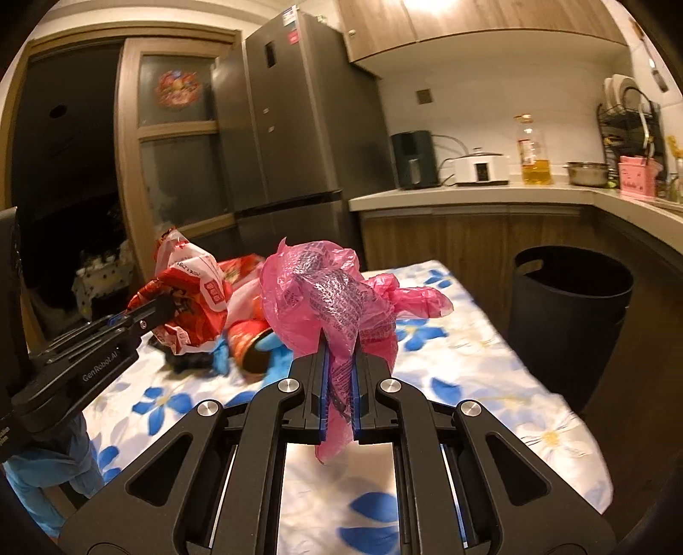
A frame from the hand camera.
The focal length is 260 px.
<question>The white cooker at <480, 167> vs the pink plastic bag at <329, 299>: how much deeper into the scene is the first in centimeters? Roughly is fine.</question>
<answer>81</answer>
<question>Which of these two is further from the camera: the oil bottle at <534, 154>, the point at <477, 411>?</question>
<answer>oil bottle at <534, 154></answer>
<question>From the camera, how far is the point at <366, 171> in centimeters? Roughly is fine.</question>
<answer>119</answer>
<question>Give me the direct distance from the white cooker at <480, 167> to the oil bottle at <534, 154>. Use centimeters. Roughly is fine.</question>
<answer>30</answer>
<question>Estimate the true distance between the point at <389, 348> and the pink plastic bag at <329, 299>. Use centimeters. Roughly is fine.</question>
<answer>5</answer>
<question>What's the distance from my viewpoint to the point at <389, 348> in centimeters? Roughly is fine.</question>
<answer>14</answer>
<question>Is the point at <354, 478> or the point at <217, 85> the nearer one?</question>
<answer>point at <354, 478></answer>
